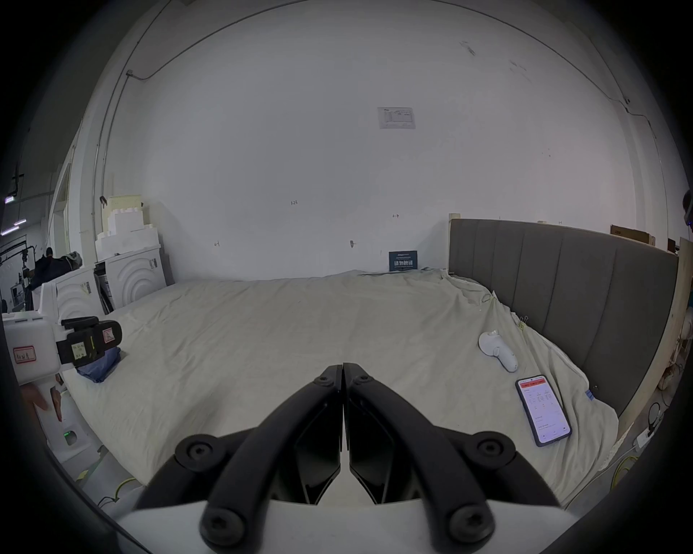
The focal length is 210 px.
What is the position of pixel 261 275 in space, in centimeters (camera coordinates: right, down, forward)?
(-58.2, -1.5, 131.7)

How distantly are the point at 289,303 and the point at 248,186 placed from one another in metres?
0.892

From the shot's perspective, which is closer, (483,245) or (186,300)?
(483,245)

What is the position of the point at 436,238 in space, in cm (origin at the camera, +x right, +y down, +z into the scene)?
(55.1, -23.7, 116.7)

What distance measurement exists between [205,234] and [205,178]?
42.1cm

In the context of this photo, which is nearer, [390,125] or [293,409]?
[293,409]

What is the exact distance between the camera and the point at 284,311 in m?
0.729

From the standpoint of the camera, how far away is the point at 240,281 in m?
1.224

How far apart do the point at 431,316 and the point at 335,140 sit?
110.7 centimetres

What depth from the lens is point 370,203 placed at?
1.149 metres

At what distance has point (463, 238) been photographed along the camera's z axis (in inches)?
34.45

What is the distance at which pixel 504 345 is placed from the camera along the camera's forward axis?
36.4cm

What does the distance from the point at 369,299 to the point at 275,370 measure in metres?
0.449

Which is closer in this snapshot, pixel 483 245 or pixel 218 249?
pixel 483 245

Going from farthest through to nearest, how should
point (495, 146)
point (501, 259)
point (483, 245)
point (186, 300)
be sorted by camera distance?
point (495, 146) → point (186, 300) → point (483, 245) → point (501, 259)

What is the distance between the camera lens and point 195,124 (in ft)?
3.396

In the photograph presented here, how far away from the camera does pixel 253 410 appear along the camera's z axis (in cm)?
31.2

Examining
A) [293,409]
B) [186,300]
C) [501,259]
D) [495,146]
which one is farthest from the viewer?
[495,146]

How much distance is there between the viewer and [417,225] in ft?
3.802

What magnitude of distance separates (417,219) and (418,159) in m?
0.377

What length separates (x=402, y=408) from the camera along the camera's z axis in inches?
2.49

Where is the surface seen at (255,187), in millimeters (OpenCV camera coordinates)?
(-594, -588, 1166)

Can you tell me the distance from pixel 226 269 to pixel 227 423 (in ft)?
4.214
